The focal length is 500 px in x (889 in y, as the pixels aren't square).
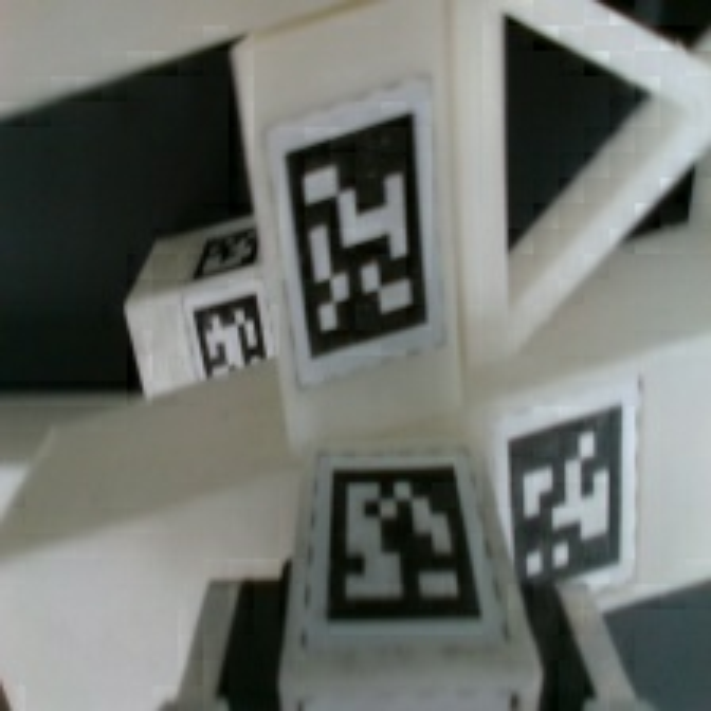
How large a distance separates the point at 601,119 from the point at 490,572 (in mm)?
135

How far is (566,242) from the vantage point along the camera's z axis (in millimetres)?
86

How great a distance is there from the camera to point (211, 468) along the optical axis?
0.09m

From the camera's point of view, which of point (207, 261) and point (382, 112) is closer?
point (382, 112)

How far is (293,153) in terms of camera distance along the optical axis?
72 mm

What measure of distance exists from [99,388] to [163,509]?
0.12 metres

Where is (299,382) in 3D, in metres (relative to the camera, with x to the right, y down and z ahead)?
(-0.010, 0.003, 0.080)

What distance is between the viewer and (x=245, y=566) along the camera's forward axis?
88 mm

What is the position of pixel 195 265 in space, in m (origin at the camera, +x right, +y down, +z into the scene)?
(-0.051, -0.015, 0.155)

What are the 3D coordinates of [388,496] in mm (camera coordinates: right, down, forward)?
(4, 12, 72)

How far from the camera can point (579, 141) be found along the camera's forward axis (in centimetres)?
16.8

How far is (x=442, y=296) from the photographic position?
3.06 inches

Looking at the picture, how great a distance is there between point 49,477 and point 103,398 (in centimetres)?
8.8

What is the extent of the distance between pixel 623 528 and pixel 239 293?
0.10 m

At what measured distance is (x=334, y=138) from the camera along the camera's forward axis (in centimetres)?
7.2

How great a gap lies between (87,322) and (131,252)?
0.076 feet

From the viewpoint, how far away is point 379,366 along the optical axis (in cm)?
8.0

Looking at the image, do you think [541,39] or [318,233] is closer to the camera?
[318,233]

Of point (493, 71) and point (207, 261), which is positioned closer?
point (493, 71)

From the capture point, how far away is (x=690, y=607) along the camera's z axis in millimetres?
205

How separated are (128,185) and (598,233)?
5.74 inches
